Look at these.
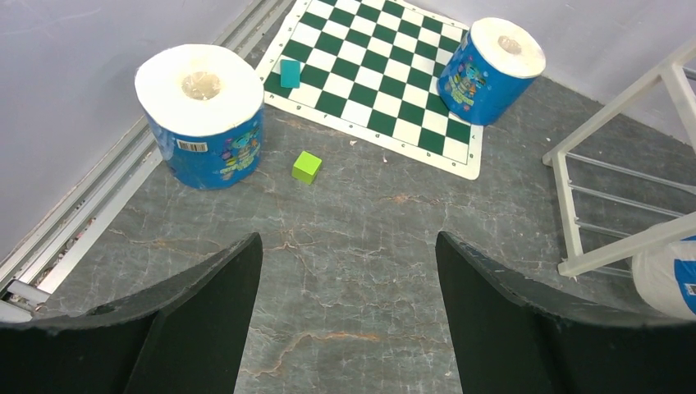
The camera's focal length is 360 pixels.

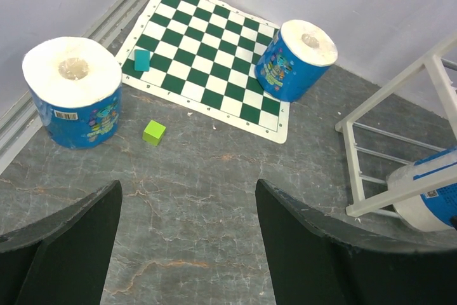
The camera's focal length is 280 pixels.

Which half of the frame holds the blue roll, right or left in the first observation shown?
left

